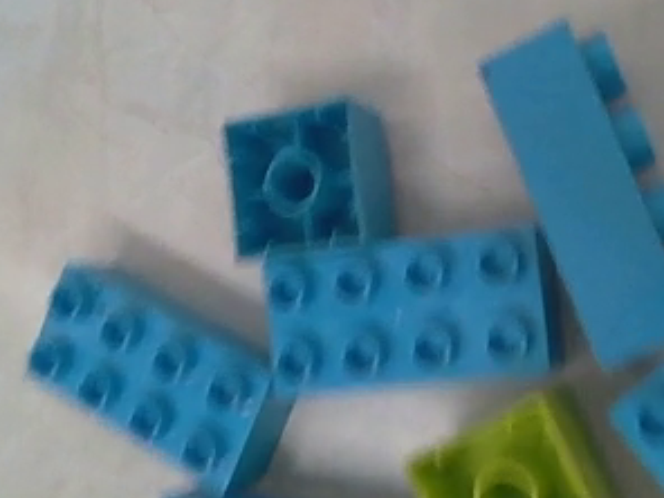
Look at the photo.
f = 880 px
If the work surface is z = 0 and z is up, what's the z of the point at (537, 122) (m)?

0.031

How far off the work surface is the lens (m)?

0.199

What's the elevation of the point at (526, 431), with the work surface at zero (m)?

0.028

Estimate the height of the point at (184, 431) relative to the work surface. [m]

0.019

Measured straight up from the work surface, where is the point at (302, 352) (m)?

0.020

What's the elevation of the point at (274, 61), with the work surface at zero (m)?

0.000

